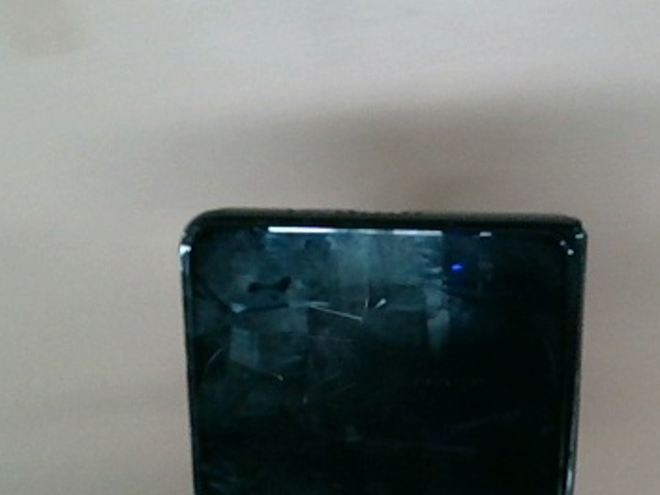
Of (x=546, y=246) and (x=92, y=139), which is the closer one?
(x=546, y=246)

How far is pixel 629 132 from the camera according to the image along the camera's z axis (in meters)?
0.245

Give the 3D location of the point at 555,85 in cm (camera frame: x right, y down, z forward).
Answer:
(7.7, -5.5, 24.5)

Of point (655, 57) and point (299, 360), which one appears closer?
point (299, 360)

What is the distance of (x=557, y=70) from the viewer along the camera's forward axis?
243 millimetres

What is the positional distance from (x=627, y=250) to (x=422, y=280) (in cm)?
16.5

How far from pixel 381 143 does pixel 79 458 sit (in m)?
0.181

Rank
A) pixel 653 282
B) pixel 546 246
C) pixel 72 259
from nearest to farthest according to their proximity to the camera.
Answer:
pixel 546 246
pixel 653 282
pixel 72 259

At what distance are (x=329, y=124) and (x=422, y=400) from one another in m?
0.153

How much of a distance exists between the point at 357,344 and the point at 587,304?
168 millimetres

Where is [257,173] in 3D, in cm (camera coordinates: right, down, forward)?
(-2.5, -2.6, 26.7)

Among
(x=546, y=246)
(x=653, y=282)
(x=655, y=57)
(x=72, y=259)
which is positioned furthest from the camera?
(x=72, y=259)

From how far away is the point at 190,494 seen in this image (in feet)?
1.012

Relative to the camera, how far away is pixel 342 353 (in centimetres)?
12.5

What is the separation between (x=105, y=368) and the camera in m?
0.296

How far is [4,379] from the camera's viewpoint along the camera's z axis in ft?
0.996

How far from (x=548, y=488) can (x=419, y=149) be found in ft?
0.515

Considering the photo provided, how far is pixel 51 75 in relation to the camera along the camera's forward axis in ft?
0.876

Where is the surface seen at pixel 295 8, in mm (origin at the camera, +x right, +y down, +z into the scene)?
(-11, -79, 250)

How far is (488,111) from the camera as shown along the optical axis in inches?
9.84

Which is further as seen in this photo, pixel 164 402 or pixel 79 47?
pixel 164 402

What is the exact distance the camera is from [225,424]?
0.131 m

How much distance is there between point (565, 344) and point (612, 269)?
157 mm
